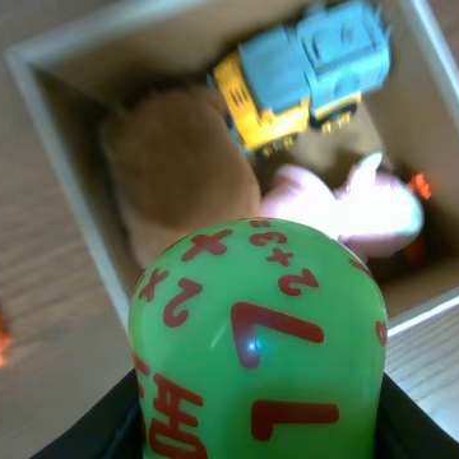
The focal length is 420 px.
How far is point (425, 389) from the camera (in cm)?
28.9
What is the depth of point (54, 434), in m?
0.279
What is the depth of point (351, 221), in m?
0.247
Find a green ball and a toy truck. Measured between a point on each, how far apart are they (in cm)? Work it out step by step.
Green ball: pixel (256, 314), depth ~ 6.3 cm
Toy truck: pixel (293, 78), depth ~ 22.2 cm
Offset in the image plane ~ 9.7 cm
Depth offset = 22.2 - 6.3 = 15.9 cm
Distance = sqrt(offset in the image plane**2 + depth offset**2) = sqrt(9.7**2 + 15.9**2) = 18.6 cm
